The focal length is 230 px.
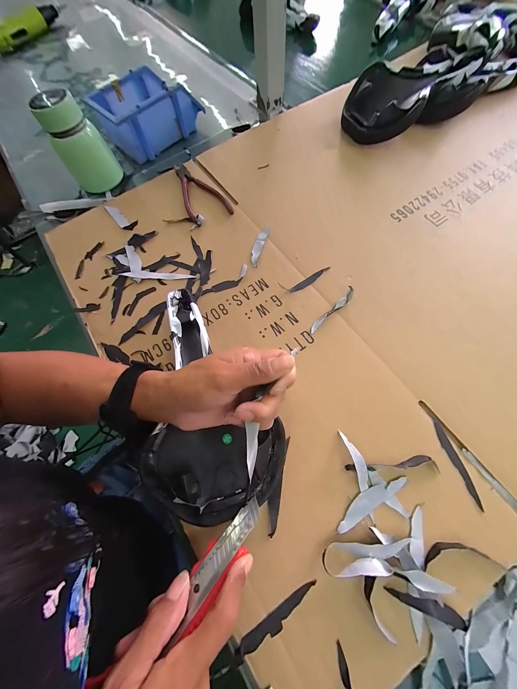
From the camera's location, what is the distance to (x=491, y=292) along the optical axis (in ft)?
1.06

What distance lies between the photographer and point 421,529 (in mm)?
231

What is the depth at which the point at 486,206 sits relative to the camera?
1.202 feet

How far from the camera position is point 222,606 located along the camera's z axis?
0.17 m

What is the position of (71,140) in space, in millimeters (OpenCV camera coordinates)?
(-299, -326, 373)

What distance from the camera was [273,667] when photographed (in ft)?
0.68

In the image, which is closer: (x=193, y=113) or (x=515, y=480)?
(x=515, y=480)

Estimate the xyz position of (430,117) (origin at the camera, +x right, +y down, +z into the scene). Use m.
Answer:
(0.314, -0.413, 0.425)

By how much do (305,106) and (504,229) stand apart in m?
0.42

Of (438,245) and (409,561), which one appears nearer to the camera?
(409,561)

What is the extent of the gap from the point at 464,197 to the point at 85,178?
0.66m

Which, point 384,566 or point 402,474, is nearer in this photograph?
point 384,566

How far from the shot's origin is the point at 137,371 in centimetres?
22.2

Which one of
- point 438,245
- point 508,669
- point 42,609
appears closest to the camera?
point 42,609

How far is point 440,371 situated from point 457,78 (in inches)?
20.78

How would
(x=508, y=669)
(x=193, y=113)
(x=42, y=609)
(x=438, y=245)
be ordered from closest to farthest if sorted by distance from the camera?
1. (x=42, y=609)
2. (x=508, y=669)
3. (x=438, y=245)
4. (x=193, y=113)

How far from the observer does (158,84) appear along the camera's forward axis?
1.400 feet

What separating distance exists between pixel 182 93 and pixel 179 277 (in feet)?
1.22

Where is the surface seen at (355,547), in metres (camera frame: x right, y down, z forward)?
(0.092, 0.194, 0.223)

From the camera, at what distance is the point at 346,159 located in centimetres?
41.2

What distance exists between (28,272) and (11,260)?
0.14 meters

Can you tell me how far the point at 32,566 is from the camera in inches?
4.95

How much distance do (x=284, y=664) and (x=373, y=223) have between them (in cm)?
52.1
